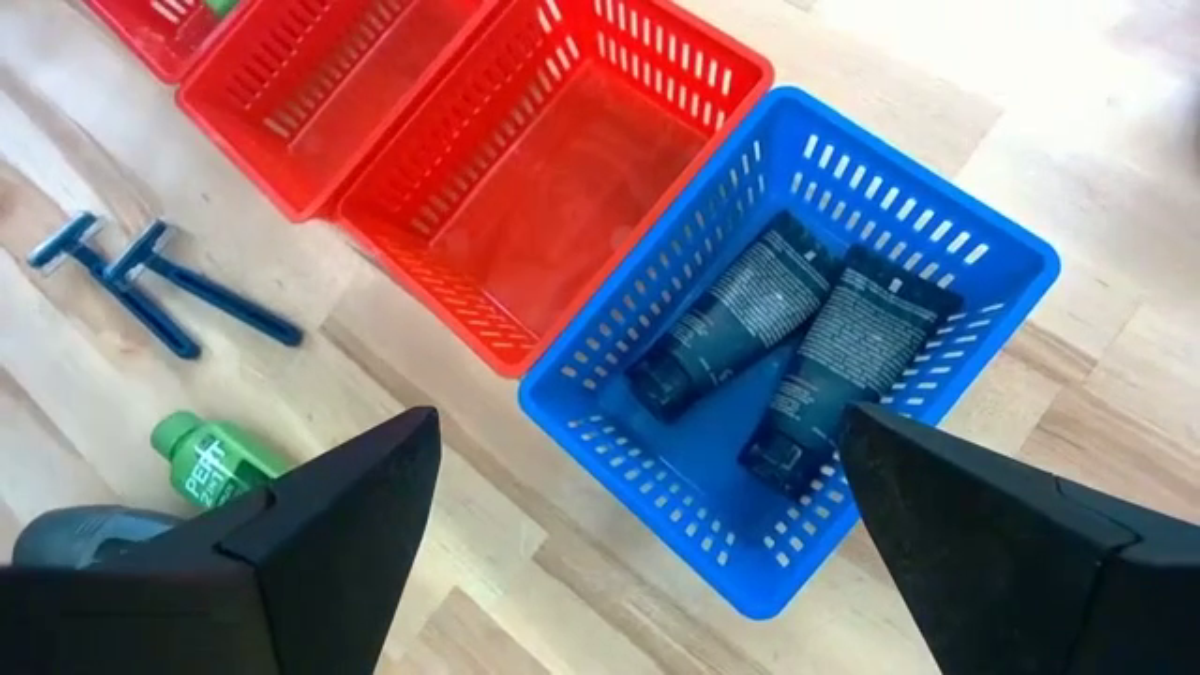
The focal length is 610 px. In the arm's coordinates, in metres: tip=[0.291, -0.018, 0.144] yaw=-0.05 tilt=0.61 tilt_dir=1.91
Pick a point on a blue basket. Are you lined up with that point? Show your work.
Blue basket: pixel (715, 447)
Spot straight below the gripper: (716, 451)
Gap right in the image ≈ 0.000 m
Gap up in the image ≈ 0.002 m
Image right, in the arm's axes = (cos(yaw), sin(yaw)) = (cos(-0.05), sin(-0.05)) = (0.999, -0.050)
Image up, in the arm's axes = (-sin(yaw), cos(yaw)) = (0.050, 0.999)
Move = gap right · image right + gap up · image up = 0.000 · (0.999, -0.050) + 0.002 · (0.050, 0.999) = (0.000, 0.002) m
Target = tip + move = (0.291, -0.018) + (0.000, 0.002) = (0.291, -0.016) m
Length of the move = √(0.000² + 0.002²) = 0.002 m
Lined up (within 0.02 m)? 0.002 < 0.02, so yes
